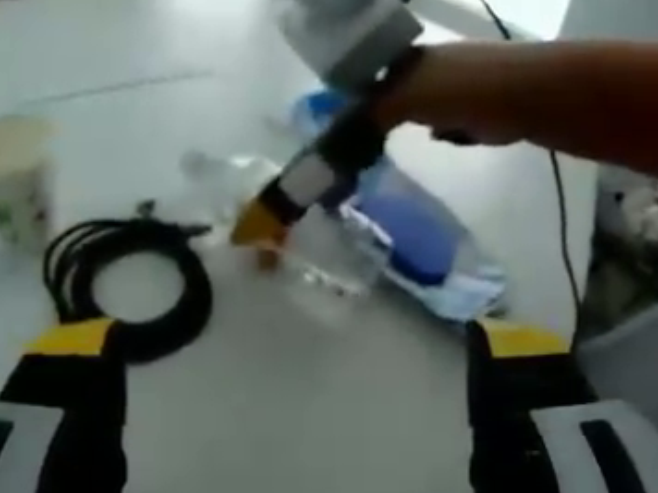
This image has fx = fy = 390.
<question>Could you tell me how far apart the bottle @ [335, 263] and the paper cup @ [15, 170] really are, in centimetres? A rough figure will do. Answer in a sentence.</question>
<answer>Measured point to point, the bottle @ [335, 263] and the paper cup @ [15, 170] are 22cm apart.</answer>
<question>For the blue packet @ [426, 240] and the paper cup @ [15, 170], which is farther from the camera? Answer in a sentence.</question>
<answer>Checking the blue packet @ [426, 240] against the paper cup @ [15, 170], the farther from the camera turns out to be the blue packet.</answer>
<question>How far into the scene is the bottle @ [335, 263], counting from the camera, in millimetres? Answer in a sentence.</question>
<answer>In this image, the depth of the bottle @ [335, 263] is roughly 286mm.</answer>
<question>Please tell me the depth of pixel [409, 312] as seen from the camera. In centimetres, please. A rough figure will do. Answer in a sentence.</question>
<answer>Pixel [409, 312] appears at a camera distance of 30cm.</answer>
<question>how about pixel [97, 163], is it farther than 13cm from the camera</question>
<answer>Yes.</answer>
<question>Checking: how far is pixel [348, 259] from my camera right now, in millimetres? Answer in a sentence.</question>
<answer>The z-distance from the camera to pixel [348, 259] is 288mm.</answer>
